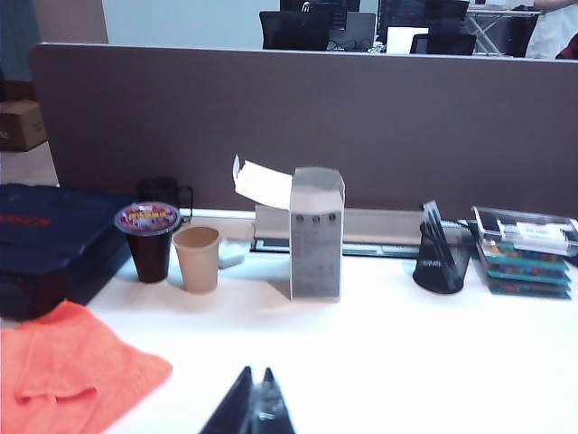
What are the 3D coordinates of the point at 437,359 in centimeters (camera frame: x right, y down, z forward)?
(18.8, 18.8, 54.9)

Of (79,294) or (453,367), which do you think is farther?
(79,294)

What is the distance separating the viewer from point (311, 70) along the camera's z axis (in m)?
0.735

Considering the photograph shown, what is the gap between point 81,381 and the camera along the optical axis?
49.4 centimetres

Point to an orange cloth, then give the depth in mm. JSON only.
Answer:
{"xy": [62, 374], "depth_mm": 501}

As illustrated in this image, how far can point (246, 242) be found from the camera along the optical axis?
0.802 metres

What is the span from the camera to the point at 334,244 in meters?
0.595

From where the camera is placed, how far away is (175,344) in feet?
1.854

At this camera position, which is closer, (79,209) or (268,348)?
(268,348)

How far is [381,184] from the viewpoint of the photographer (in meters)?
0.831

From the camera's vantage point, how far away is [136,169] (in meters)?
0.846

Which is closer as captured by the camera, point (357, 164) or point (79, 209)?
point (79, 209)

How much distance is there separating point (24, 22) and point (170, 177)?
147.46 inches

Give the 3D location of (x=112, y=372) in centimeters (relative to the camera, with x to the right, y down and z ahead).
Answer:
(-22.6, 19.0, 50.5)

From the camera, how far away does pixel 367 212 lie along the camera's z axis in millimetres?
832

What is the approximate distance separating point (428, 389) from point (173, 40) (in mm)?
2128

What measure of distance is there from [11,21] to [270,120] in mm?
3938

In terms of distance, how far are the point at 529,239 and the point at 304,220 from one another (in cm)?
40.7
